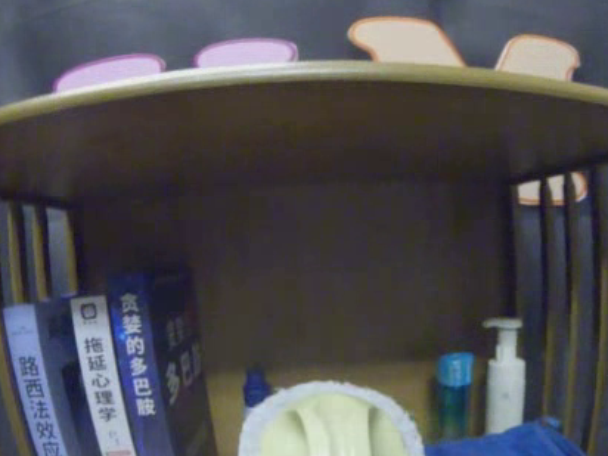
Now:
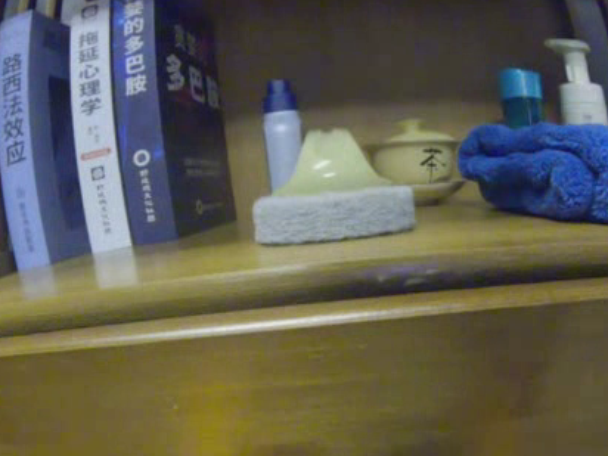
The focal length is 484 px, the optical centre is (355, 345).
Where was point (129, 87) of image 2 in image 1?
[140, 408]
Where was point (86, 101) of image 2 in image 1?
[103, 408]
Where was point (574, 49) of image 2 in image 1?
[507, 329]
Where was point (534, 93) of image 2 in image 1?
[466, 376]
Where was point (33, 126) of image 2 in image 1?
[60, 424]
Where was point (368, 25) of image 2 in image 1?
[331, 285]
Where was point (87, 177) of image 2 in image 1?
out of view
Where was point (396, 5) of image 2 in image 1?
[358, 261]
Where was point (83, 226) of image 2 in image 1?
out of view
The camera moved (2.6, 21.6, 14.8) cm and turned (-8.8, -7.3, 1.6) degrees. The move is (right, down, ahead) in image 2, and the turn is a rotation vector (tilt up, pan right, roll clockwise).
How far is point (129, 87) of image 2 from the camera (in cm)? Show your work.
In image 1: (140, 408)
Lens distortion: too large to triangulate
Estimated depth ≈ 27.4 cm
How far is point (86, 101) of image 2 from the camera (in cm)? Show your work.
In image 1: (103, 408)
Lens distortion: too large to triangulate
Estimated depth ≈ 27.5 cm
